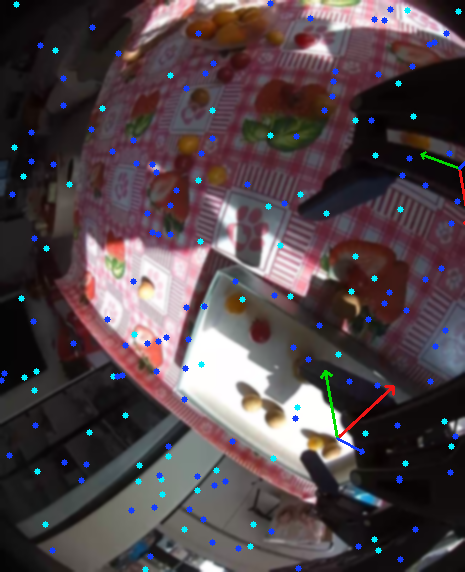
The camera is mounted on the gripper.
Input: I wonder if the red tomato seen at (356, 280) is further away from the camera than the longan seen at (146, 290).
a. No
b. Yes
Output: a
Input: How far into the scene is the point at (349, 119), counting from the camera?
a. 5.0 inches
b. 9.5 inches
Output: a
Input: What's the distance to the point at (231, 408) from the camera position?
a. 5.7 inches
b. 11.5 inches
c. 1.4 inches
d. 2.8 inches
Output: b
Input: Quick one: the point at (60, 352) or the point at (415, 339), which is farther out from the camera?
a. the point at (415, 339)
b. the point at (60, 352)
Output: b
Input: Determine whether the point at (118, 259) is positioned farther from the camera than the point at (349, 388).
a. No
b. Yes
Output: b
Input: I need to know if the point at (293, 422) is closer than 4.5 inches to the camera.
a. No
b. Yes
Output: a
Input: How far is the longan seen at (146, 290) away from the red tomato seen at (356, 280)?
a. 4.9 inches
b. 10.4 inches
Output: b
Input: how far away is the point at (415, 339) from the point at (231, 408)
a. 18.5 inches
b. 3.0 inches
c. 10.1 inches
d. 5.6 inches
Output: c
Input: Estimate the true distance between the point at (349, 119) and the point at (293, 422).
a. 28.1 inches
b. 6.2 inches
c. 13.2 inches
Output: c
